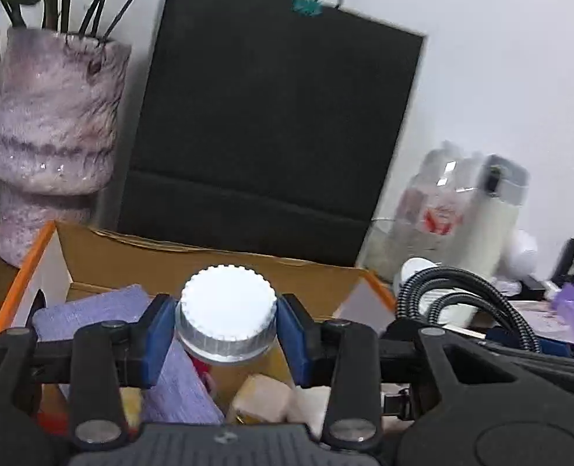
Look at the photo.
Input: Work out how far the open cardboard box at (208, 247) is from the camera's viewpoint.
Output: 0.430 m.
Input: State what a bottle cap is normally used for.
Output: Closing a bottle.
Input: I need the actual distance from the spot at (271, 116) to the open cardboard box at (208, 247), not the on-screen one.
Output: About 0.143 m, straight-line.
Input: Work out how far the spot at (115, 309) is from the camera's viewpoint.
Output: About 0.313 m from the camera.
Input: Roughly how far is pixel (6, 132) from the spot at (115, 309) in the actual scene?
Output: It comes to 0.189 m.
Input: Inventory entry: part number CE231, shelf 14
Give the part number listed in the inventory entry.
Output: The part number is CE231.
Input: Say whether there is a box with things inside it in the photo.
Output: Yes, there is.
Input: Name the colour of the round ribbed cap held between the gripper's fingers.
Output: The ribbed cap is white.
